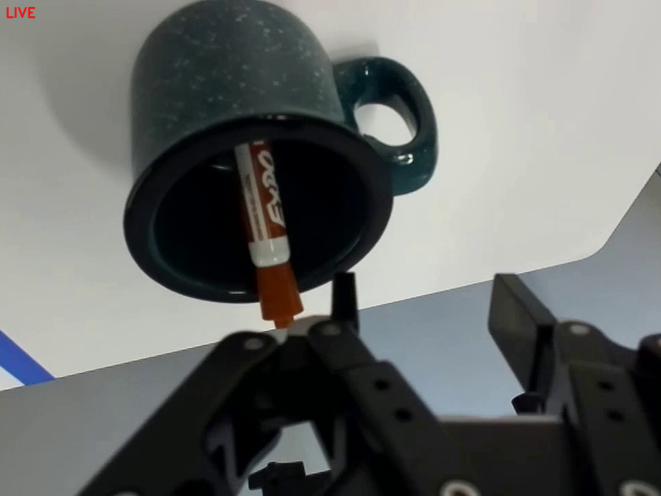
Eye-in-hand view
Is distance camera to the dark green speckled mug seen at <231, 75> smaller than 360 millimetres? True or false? true
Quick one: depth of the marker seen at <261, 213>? about 209 millimetres
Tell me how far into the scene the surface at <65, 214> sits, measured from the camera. about 282 millimetres
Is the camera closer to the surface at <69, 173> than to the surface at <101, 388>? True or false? true
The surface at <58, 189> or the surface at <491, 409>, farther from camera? the surface at <491, 409>
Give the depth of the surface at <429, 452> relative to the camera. about 77 millimetres
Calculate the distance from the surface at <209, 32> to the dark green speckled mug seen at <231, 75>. about 31 millimetres
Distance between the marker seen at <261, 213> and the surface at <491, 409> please about 1020 millimetres
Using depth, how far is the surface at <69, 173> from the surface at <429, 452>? about 248 millimetres
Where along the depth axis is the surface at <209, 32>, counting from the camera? about 191 millimetres
